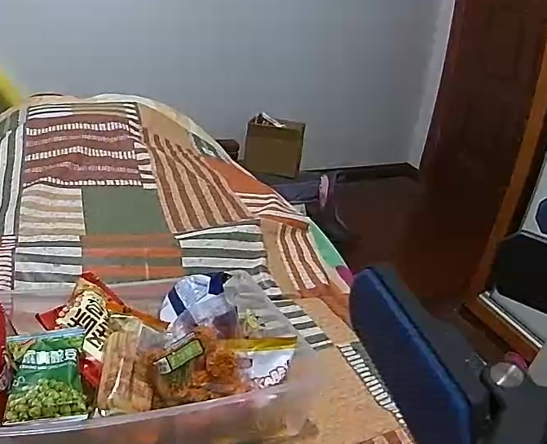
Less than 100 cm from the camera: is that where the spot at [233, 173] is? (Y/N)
Y
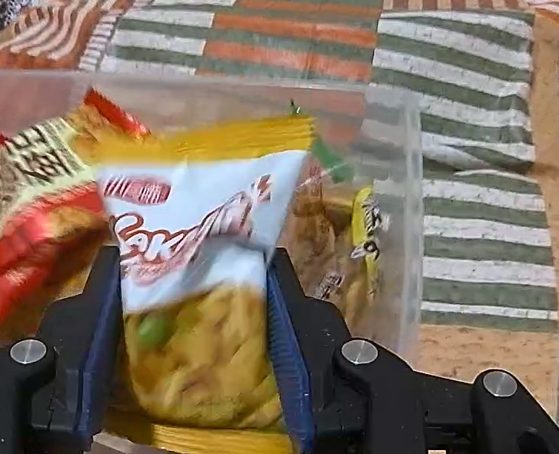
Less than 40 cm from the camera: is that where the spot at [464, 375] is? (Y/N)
Y
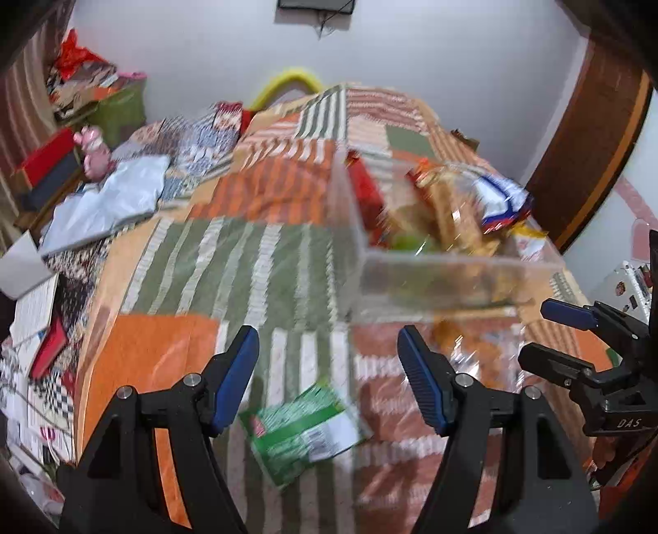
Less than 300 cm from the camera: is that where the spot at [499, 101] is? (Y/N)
Y
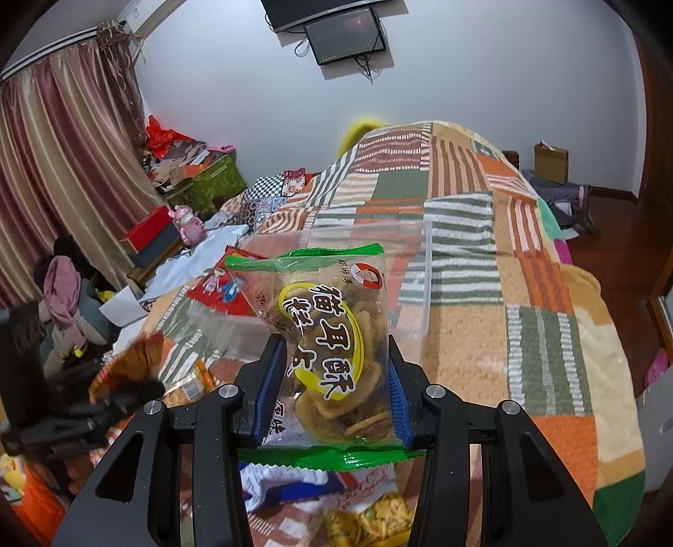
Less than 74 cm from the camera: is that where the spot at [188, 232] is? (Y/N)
N
